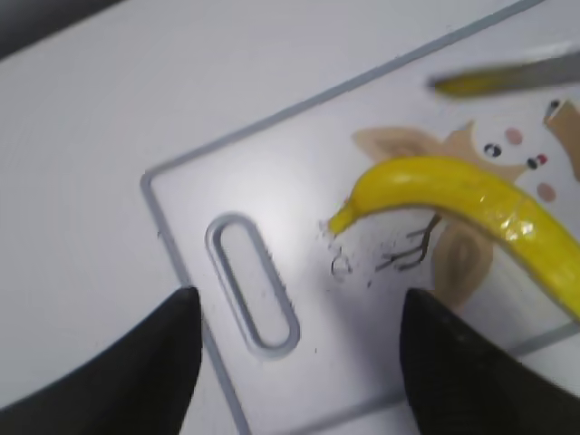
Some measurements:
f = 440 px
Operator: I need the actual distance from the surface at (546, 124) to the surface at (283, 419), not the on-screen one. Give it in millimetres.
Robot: 268
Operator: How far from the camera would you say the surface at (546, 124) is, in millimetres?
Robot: 303
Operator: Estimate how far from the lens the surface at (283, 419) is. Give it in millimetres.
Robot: 306
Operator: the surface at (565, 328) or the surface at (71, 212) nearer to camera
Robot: surface at (565, 328)
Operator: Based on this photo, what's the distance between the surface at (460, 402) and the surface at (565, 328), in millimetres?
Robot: 263
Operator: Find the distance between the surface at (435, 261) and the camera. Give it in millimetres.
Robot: 302
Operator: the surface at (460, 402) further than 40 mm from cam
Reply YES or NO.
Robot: YES
